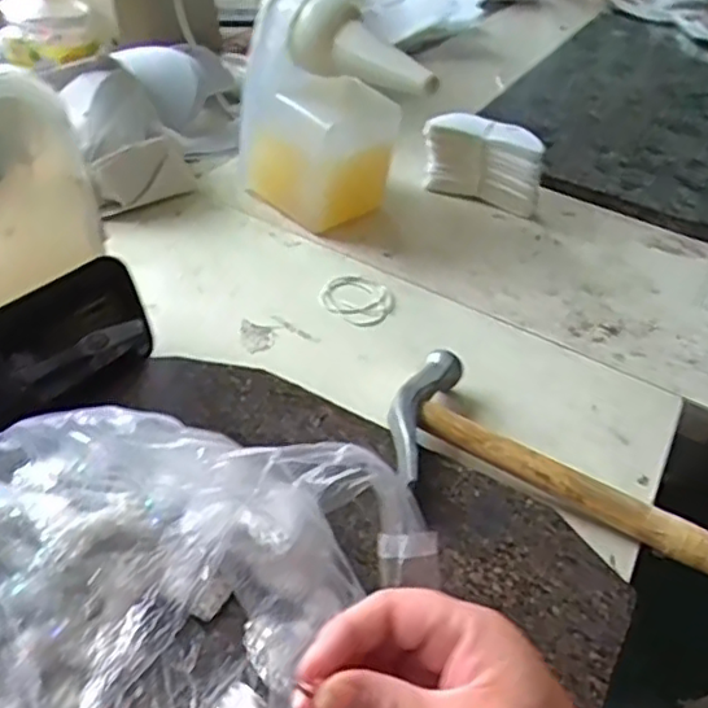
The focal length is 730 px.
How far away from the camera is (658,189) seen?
85.7 cm

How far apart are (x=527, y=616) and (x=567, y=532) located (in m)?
0.066

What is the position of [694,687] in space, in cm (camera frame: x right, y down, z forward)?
(61.1, 60.0, 132.0)

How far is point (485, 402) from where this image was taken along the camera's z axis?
543mm

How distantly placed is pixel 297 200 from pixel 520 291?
0.770 ft

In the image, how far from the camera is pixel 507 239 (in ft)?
2.456

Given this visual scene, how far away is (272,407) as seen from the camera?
19.15 inches

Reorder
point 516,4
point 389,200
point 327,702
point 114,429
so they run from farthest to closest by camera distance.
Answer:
point 516,4, point 389,200, point 114,429, point 327,702

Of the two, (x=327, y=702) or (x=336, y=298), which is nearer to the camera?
(x=327, y=702)

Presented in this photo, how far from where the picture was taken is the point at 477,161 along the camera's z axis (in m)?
0.769

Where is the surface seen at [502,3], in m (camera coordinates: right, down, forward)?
(0.310, -0.733, 1.520)

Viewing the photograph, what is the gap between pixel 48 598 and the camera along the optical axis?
33.6cm

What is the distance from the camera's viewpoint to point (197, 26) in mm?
932

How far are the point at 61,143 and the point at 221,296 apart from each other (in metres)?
0.186

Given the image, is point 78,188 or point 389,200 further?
point 389,200

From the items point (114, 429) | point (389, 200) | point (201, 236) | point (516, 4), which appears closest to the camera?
point (114, 429)

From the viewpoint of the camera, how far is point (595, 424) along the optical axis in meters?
0.543

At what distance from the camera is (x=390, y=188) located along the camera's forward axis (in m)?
0.747

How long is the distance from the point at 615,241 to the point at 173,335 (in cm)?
48.8

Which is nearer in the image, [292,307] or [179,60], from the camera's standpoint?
[292,307]

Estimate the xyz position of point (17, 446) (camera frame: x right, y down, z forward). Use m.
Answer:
(-0.171, 0.047, 0.372)

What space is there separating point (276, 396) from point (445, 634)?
24.3 centimetres

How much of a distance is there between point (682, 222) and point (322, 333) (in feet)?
1.604
